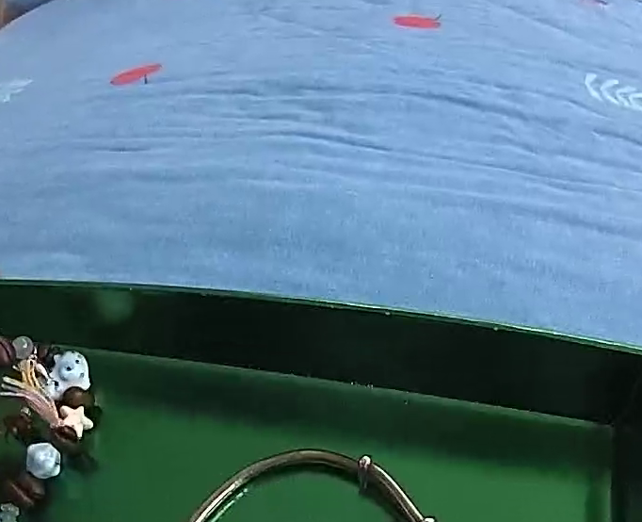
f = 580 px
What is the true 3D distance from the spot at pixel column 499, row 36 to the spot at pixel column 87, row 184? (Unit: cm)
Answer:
36.4 centimeters
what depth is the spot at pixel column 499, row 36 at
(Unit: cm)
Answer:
47.4 centimeters
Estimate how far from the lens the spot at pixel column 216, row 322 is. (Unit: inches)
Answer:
6.5 inches
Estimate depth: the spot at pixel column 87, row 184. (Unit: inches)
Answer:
12.0 inches
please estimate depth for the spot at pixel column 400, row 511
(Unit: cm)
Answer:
13.5 centimeters
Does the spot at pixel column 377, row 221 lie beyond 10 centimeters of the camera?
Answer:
yep
